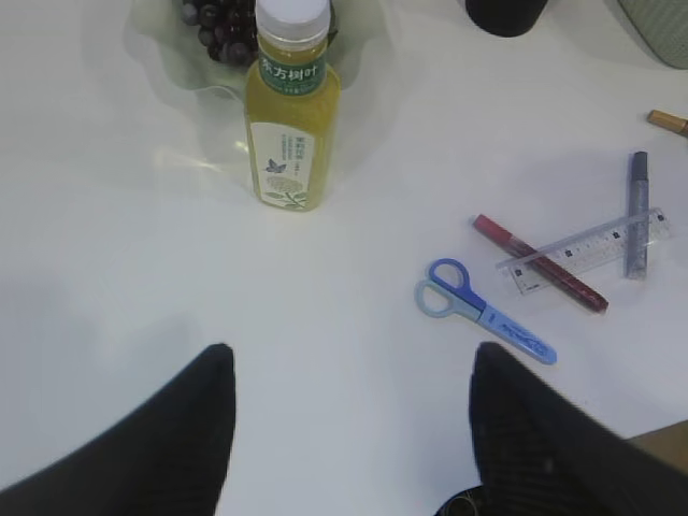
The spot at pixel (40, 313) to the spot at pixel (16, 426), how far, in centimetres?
I get 8.1 centimetres.

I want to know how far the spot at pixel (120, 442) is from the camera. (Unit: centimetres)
Depth: 7.9 centimetres.

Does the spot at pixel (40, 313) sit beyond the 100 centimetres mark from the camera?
No

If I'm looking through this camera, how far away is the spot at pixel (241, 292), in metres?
About 0.427 metres from the camera.

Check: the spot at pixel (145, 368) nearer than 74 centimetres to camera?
Yes

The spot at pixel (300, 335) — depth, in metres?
I'd say 0.419 metres.

